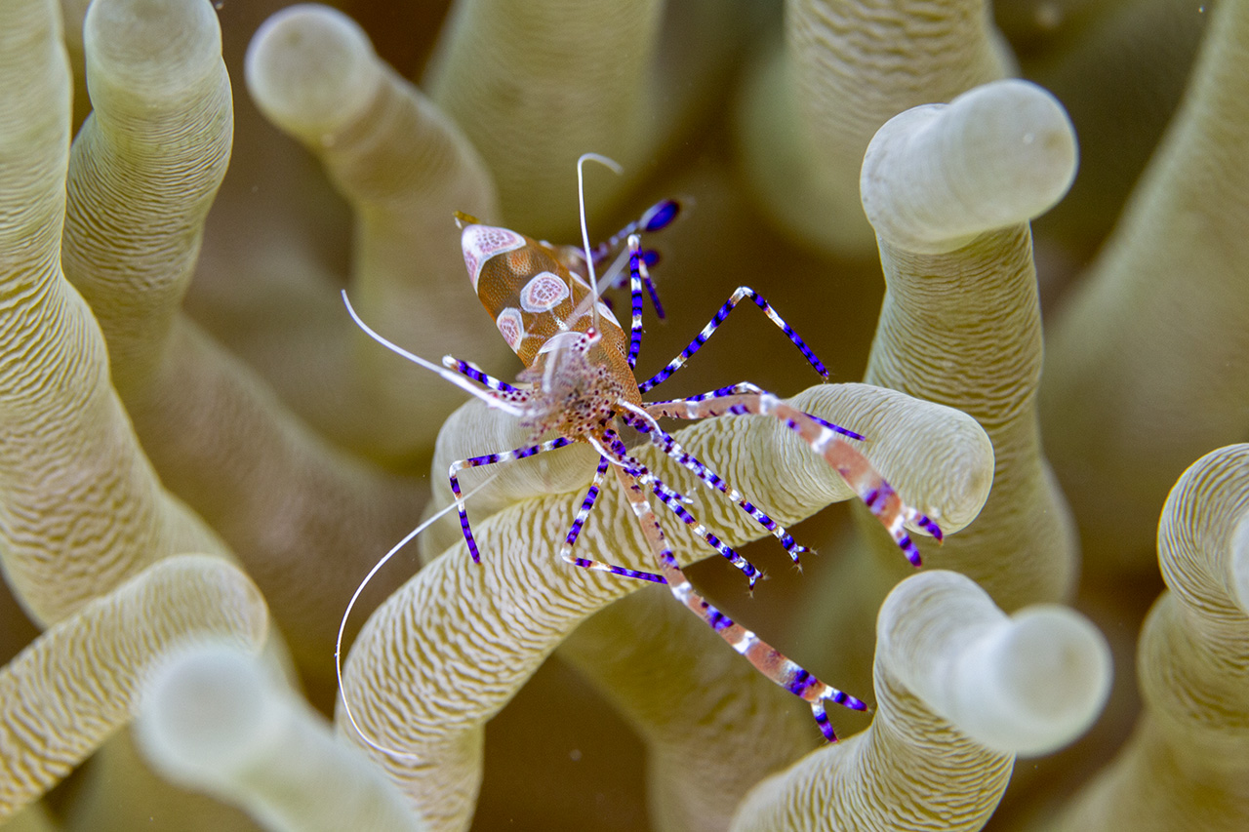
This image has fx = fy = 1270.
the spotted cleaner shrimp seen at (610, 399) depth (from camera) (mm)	67
